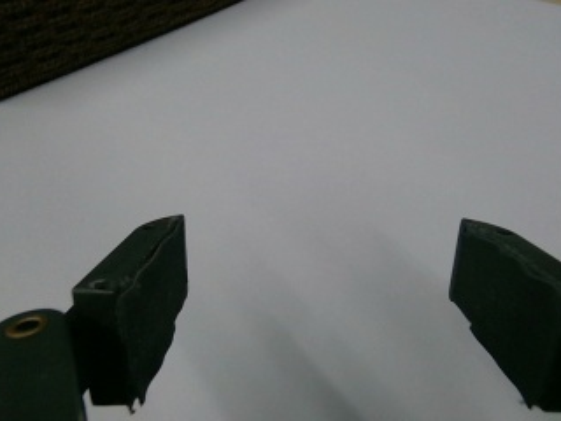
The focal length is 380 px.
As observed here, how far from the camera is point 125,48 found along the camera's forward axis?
36.3 centimetres

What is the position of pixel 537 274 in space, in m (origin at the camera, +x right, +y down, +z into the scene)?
(0.049, 0.012, 0.073)

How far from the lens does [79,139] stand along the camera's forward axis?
0.283 m

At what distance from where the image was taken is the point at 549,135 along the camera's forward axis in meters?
0.237

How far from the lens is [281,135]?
262 millimetres

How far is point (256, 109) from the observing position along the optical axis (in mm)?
285

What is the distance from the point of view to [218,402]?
155mm

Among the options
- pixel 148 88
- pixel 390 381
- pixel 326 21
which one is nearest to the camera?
pixel 390 381

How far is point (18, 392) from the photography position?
0.049 metres

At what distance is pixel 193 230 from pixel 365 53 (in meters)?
0.217

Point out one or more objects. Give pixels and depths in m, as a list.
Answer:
- basket [42,44]: 0.319 m

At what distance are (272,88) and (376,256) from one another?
0.171 metres

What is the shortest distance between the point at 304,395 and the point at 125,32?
0.348 m

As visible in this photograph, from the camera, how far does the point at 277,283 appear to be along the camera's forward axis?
18.8 centimetres

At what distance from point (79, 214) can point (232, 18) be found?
26.6 centimetres

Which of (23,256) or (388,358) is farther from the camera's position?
(23,256)

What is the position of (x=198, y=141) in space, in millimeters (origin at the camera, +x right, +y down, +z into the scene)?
(-57, -48, 267)

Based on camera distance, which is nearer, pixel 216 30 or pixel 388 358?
pixel 388 358
